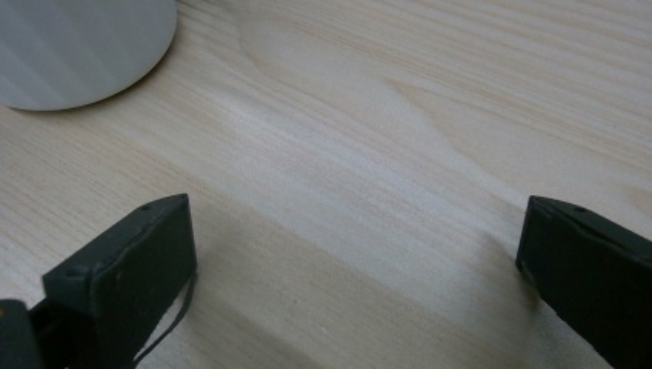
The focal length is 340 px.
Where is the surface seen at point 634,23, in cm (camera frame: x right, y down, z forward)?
(13.4, -7.0, 14.5)

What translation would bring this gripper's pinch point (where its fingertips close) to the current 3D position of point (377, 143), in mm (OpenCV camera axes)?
(9, -21, 4)

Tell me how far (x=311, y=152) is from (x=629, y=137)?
0.113 m

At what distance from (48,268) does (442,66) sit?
0.150m

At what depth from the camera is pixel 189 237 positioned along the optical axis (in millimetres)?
79

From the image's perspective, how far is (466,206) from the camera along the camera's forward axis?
0.345 ft

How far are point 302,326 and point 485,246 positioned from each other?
58mm

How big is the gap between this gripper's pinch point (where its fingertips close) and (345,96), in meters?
0.042

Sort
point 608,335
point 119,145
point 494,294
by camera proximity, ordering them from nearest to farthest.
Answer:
1. point 608,335
2. point 494,294
3. point 119,145

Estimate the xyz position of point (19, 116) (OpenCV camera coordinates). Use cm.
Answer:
(-11.2, -2.5, 12.2)

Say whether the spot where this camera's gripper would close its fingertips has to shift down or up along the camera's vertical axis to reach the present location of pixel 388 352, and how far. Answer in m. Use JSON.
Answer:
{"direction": "down", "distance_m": 0.037}

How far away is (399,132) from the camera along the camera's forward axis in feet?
0.387

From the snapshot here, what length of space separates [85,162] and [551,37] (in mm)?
188

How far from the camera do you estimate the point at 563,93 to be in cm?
12.7

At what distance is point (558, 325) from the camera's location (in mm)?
89

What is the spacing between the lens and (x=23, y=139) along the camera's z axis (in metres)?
0.117

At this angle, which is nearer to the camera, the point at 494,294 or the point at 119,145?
the point at 494,294

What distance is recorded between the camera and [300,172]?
0.363 ft

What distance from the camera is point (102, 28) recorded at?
0.338 ft

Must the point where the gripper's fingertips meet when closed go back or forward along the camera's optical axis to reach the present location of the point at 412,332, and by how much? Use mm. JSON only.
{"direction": "back", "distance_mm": 24}

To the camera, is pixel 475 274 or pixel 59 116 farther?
pixel 59 116

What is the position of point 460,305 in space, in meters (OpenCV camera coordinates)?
(0.037, 0.033, 0.092)

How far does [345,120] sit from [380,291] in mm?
60

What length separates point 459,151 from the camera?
115mm

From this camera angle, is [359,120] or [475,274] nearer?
[475,274]

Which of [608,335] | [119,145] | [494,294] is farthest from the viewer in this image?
[119,145]

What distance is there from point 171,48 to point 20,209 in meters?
0.079
